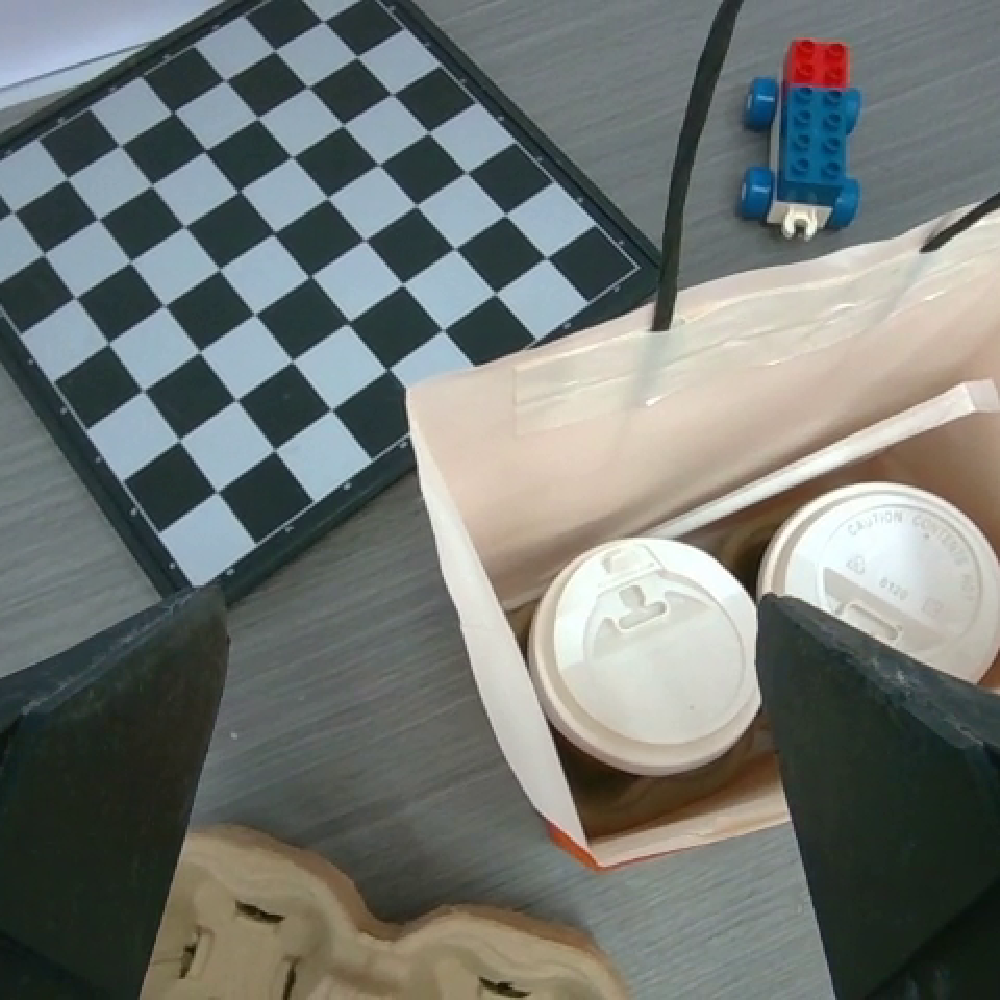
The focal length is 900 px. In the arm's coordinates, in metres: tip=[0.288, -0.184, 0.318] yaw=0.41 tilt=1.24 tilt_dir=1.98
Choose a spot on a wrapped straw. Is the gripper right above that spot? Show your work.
Wrapped straw: pixel (830, 455)
Where the gripper would land: (496, 766)
Offset right in the image ≈ 0.130 m
Offset up in the image ≈ 0.107 m
Image right, in the arm's axes = (cos(yaw), sin(yaw)) = (cos(0.41), sin(0.41)) = (0.917, 0.399)
Image up, in the arm's axes = (-sin(yaw), cos(yaw)) = (-0.399, 0.917)
Move = offset right × image right + offset up × image up = 0.130 × (0.917, 0.399) + 0.107 × (-0.399, 0.917) = (0.077, 0.150) m
Target = tip + move = (0.288, -0.184) + (0.077, 0.150) = (0.365, -0.034) m
Distance to move = √(0.077² + 0.150²) = 0.169 m
Lined up (within 0.02 m)? 0.169 ≥ 0.02, so no
